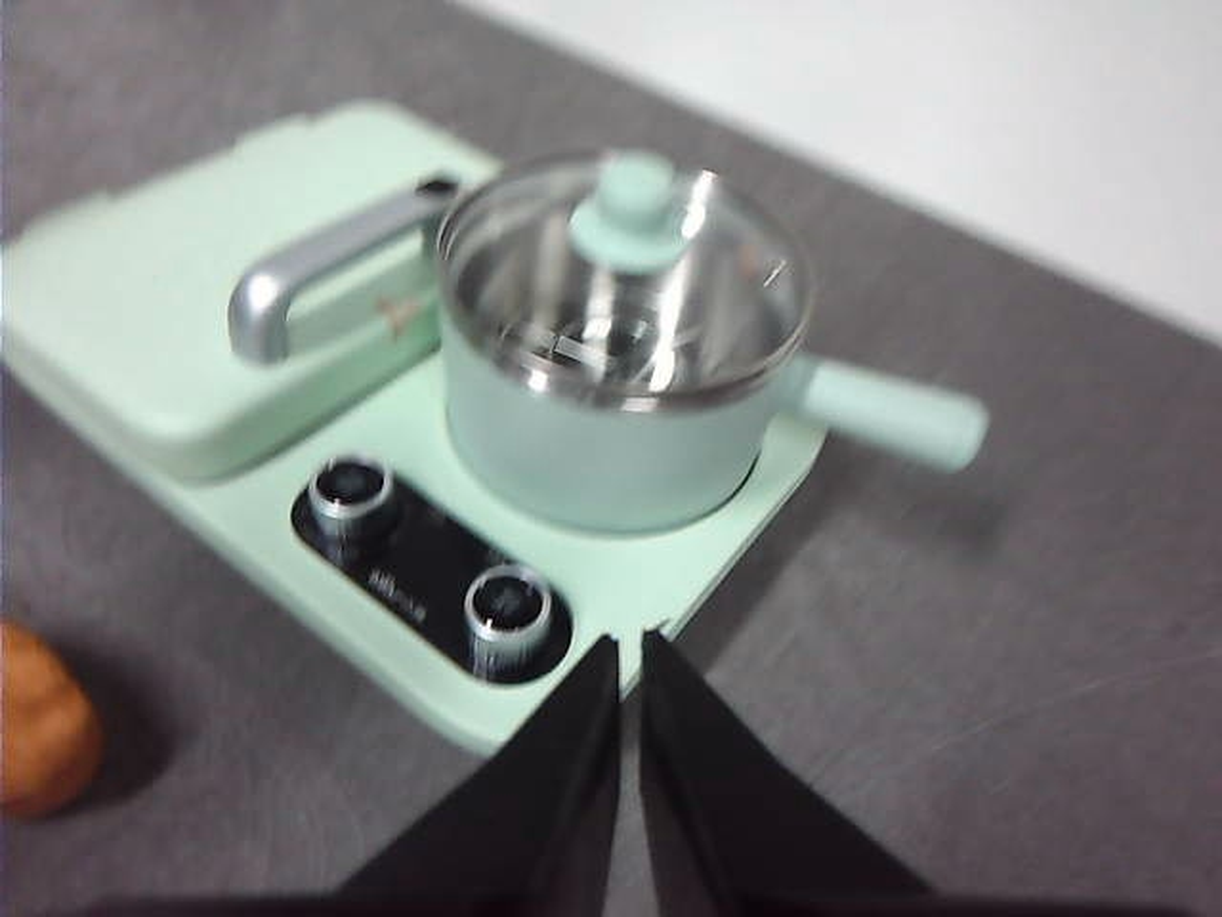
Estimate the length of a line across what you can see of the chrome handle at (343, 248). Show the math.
Physical size ≈ 11.7 cm
Edges: (231, 344), (420, 183)
Size in the image = sqrt((420 - 231)^2 + (344 - 183)^2) = 248 px
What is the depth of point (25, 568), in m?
0.390
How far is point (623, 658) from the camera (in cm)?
34.1
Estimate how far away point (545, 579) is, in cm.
35.9
